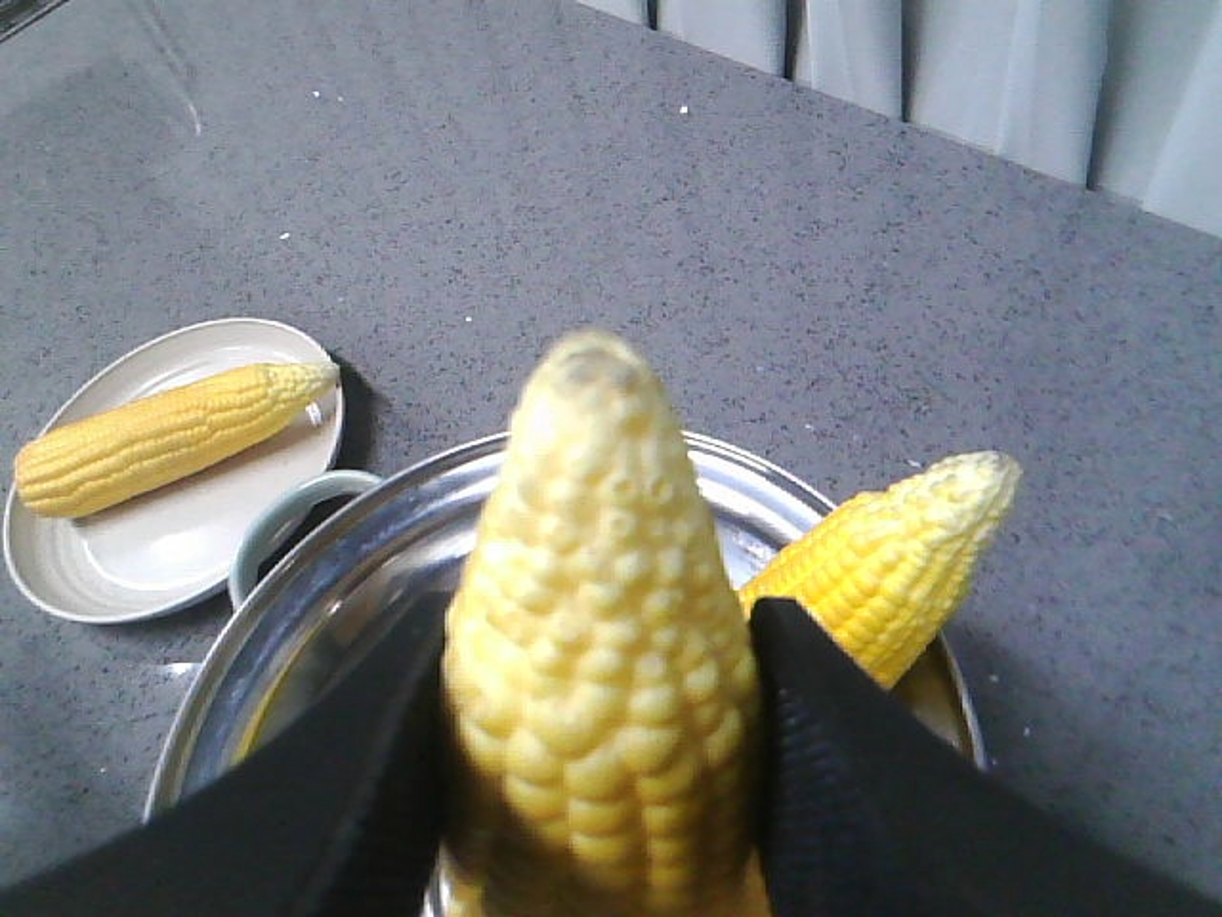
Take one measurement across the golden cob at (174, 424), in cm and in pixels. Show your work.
True span ≈ 4.5 cm
Endpoints: (164, 393), (191, 472)
Apparent span = √((191 − 164)² + (472 − 393)²) = 83 px
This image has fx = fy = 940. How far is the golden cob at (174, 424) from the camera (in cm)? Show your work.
Depth = focal length × true span / apparent span = 940 × 4.5 / 83 = 51.0 cm
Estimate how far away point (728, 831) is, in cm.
10.0
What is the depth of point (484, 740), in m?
0.10
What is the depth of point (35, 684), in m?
0.48
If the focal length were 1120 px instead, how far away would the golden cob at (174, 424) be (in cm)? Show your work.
Depth = focal length × true span / apparent span = 1120 × 4.5 / 83 = 60.7 cm
